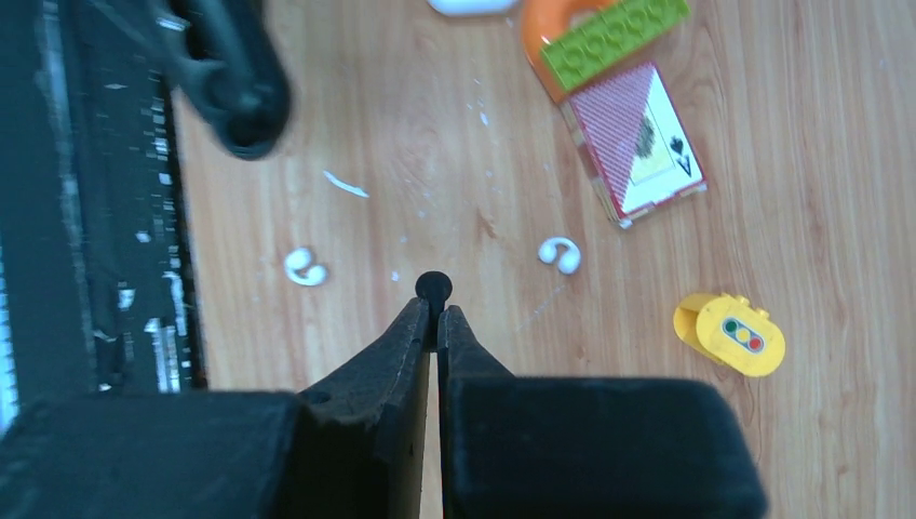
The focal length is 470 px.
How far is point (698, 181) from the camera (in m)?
0.30
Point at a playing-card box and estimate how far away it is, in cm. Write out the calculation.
Pixel: (621, 118)
Opposite edges: (604, 80), (659, 204)
Size in the image = sqrt((659 - 604)^2 + (204 - 80)^2) = 136 px
Real size: about 8.9 cm
Distance from the camera = focal length * real size / size in the image = 470 * 8.9 / 136 = 30.8 cm
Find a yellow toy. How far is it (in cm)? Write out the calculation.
Pixel: (729, 332)
Opposite edges: (714, 361), (748, 300)
Size in the image = sqrt((748 - 714)^2 + (361 - 300)^2) = 70 px
Real size: about 4.5 cm
Distance from the camera = focal length * real size / size in the image = 470 * 4.5 / 70 = 30.2 cm
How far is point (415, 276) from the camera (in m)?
0.32
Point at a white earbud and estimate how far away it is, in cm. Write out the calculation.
Pixel: (570, 258)
Opposite edges: (543, 243), (580, 264)
Size in the image = sqrt((580 - 543)^2 + (264 - 243)^2) = 43 px
Real size: about 2.8 cm
Distance from the camera = focal length * real size / size in the image = 470 * 2.8 / 43 = 30.6 cm
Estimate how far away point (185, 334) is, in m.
0.32
